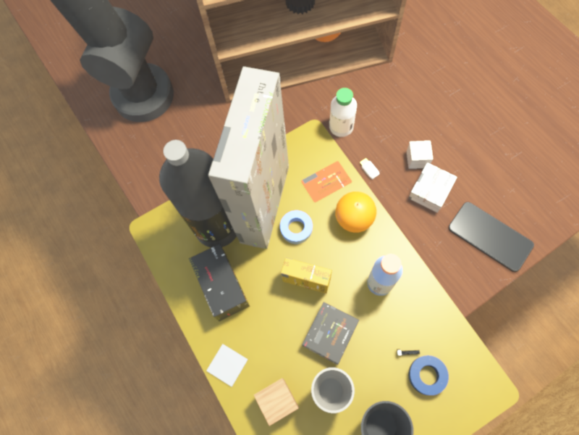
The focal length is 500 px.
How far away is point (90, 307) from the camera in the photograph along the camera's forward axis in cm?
154.1

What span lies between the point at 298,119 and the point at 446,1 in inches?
17.38

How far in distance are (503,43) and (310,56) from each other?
41.4 centimetres

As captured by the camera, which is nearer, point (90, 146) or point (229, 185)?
point (229, 185)

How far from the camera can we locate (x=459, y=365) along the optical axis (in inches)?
33.53

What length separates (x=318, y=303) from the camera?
0.898 m

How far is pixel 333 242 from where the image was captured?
36.82 inches

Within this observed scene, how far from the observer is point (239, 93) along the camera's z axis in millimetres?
695

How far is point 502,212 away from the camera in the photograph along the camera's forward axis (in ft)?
3.087

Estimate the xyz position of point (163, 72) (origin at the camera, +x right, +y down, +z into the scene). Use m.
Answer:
(-0.261, -0.300, 1.040)

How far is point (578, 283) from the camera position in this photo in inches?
59.04

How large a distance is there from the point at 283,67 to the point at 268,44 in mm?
143

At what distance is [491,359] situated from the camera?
2.797 ft

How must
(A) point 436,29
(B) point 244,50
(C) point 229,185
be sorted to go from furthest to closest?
(A) point 436,29, (B) point 244,50, (C) point 229,185

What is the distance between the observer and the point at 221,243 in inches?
36.35

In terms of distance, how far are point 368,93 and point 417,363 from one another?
0.545 metres

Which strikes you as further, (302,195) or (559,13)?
(559,13)

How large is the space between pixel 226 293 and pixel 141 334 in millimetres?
765

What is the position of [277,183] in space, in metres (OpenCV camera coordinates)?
(-0.021, -0.060, 0.894)

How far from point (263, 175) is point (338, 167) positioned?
0.914 ft

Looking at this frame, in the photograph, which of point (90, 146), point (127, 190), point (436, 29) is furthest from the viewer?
point (90, 146)

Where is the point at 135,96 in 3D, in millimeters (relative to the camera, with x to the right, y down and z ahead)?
(-307, -240, 998)

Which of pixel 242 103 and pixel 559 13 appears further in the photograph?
pixel 559 13
